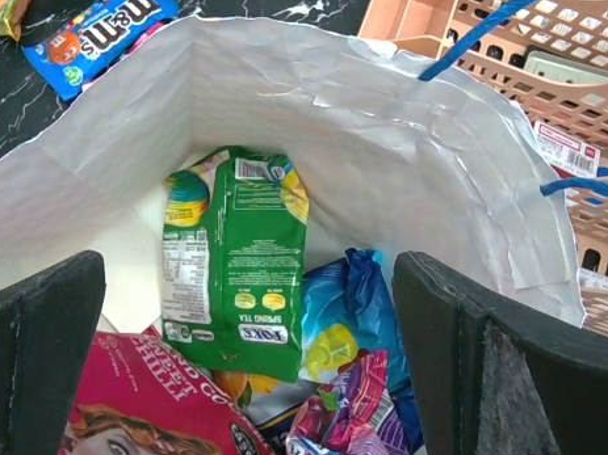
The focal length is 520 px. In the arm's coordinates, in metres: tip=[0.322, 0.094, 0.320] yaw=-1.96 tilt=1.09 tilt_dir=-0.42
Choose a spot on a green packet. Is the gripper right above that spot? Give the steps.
Green packet: pixel (235, 264)
Going straight down, the gripper lands at: (241, 292)
Error right in the image ≈ -0.004 m
Error up in the image ≈ 0.021 m
Image right, in the arm's axes = (cos(yaw), sin(yaw)) = (cos(-1.96), sin(-1.96)) = (-0.379, -0.925)
Image up, in the arm's axes = (-sin(yaw), cos(yaw)) = (0.925, -0.379)
Move = error right × image right + error up × image up = -0.004 × (-0.379, -0.925) + 0.021 × (0.925, -0.379) = (0.021, -0.004) m
New position = tip + move = (0.322, 0.094) + (0.021, -0.004) = (0.343, 0.090) m
Length of the move = √(0.021² + (-0.004)²) = 0.021 m
Lined up (within 0.02 m)? 0.021 ≥ 0.02, so no
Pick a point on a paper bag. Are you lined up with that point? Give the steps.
Paper bag: pixel (290, 95)
Going straight down, the gripper lands at: (241, 292)
Error right in the image ≈ 0.022 m
Error up in the image ≈ 0.087 m
Image right, in the arm's axes = (cos(yaw), sin(yaw)) = (cos(-1.96), sin(-1.96)) = (-0.379, -0.925)
Image up, in the arm's axes = (-sin(yaw), cos(yaw)) = (0.925, -0.379)
Move = error right × image right + error up × image up = 0.022 × (-0.379, -0.925) + 0.087 × (0.925, -0.379) = (0.072, -0.053) m
New position = tip + move = (0.322, 0.094) + (0.072, -0.053) = (0.394, 0.041) m
Length of the move = √(0.072² + (-0.053)²) = 0.089 m
Lined up (within 0.02 m)? 0.089 ≥ 0.02, so no
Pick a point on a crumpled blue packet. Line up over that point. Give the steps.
Crumpled blue packet: pixel (349, 308)
Going straight down, the gripper lands at: (241, 292)
Error right in the image ≈ 0.077 m
Error up in the image ≈ -0.013 m
Image right, in the arm's axes = (cos(yaw), sin(yaw)) = (cos(-1.96), sin(-1.96)) = (-0.379, -0.925)
Image up, in the arm's axes = (-sin(yaw), cos(yaw)) = (0.925, -0.379)
Move = error right × image right + error up × image up = 0.077 × (-0.379, -0.925) + (-0.013) × (0.925, -0.379) = (-0.041, -0.066) m
New position = tip + move = (0.322, 0.094) + (-0.041, -0.066) = (0.281, 0.028) m
Length of the move = √((-0.041)² + (-0.066)²) = 0.078 m
Lined up already (within 0.02 m)? 0.078 ≥ 0.02, so no
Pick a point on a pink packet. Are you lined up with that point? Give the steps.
Pink packet: pixel (160, 435)
Going straight down, the gripper lands at: (241, 292)
Error right in the image ≈ -0.043 m
Error up in the image ≈ -0.079 m
Image right, in the arm's axes = (cos(yaw), sin(yaw)) = (cos(-1.96), sin(-1.96)) = (-0.379, -0.925)
Image up, in the arm's axes = (-sin(yaw), cos(yaw)) = (0.925, -0.379)
Move = error right × image right + error up × image up = -0.043 × (-0.379, -0.925) + (-0.079) × (0.925, -0.379) = (-0.057, 0.070) m
New position = tip + move = (0.322, 0.094) + (-0.057, 0.070) = (0.265, 0.164) m
Length of the move = √((-0.057)² + 0.070²) = 0.090 m
Lined up (within 0.02 m)? 0.090 ≥ 0.02, so no
